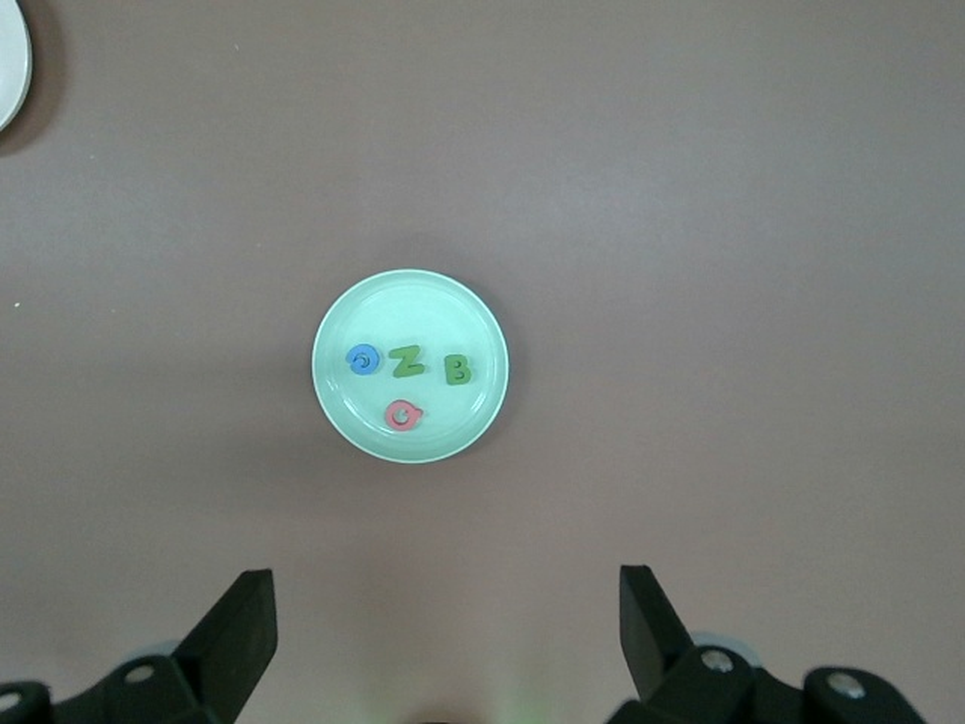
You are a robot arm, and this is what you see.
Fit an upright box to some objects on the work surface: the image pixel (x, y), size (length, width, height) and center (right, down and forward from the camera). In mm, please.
- turquoise plate: [409, 365], [193, 191, 20], [-72, 5, 603] mm

